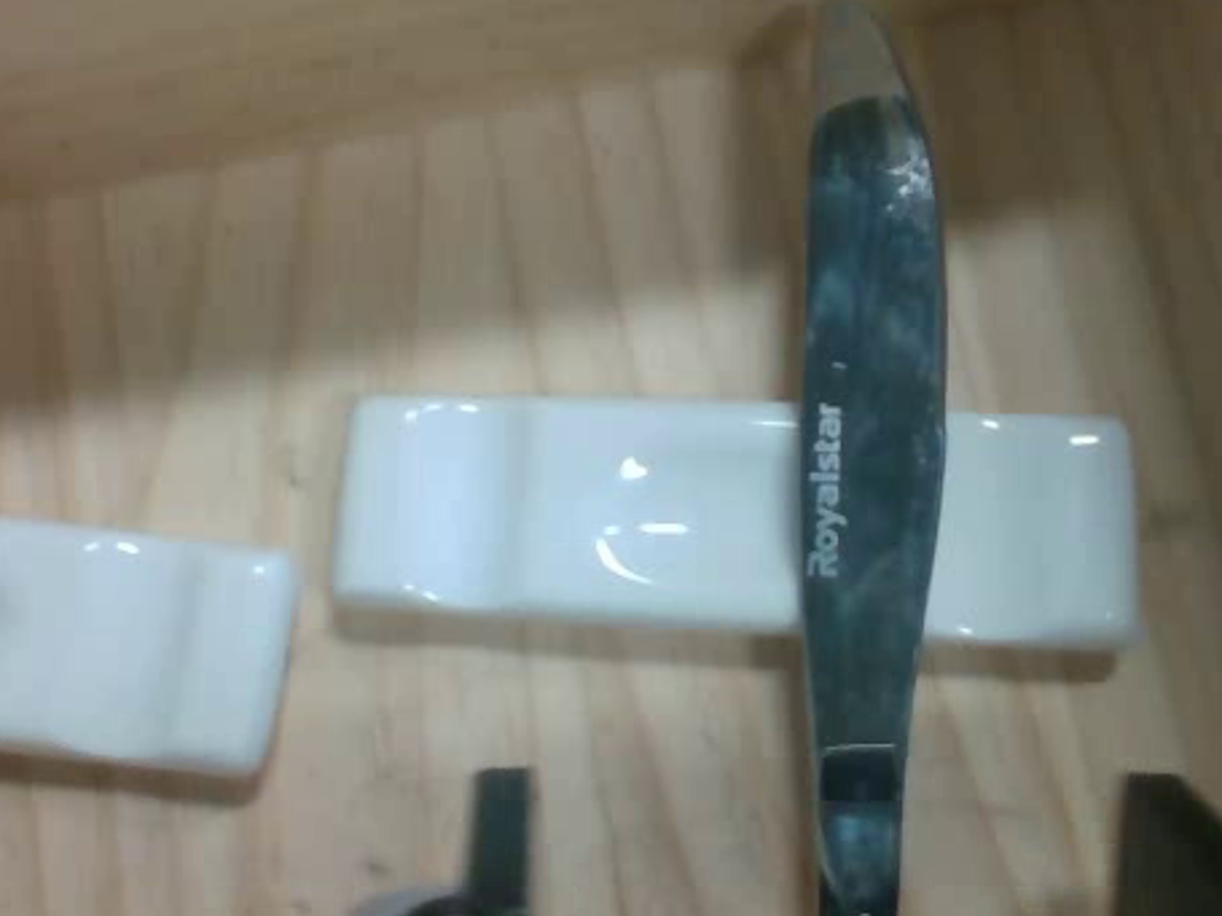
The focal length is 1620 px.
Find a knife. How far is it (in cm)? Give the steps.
Pixel: (874, 415)
Endpoints: (804, 546), (933, 546)
Span in the image = 933 − 804 = 129 px
True span ≈ 1.7 cm
Depth = focal length × true span / span in the image = 1620 × 1.7 / 129 = 21.3 cm
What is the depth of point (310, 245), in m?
0.247
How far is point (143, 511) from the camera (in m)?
0.240
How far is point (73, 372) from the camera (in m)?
0.245
